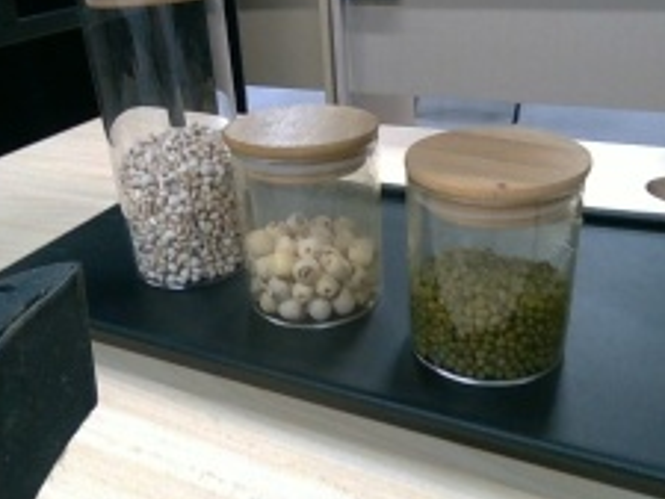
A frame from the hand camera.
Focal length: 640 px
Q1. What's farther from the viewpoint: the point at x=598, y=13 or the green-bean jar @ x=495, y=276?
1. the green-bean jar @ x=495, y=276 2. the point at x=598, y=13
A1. 2

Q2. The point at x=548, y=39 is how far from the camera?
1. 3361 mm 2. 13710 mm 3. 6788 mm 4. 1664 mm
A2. 4

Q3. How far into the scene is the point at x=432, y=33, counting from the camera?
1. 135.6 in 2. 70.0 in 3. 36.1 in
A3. 2

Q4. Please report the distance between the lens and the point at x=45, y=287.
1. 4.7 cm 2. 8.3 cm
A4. 2

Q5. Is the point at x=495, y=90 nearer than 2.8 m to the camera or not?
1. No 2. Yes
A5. 2

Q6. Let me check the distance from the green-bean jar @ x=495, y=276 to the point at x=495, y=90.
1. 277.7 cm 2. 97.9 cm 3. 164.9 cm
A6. 3

